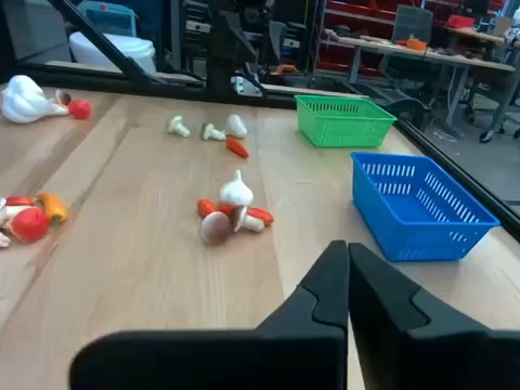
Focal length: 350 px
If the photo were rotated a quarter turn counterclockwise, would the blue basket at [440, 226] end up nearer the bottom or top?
top
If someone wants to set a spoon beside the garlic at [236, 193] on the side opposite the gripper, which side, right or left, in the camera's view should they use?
left
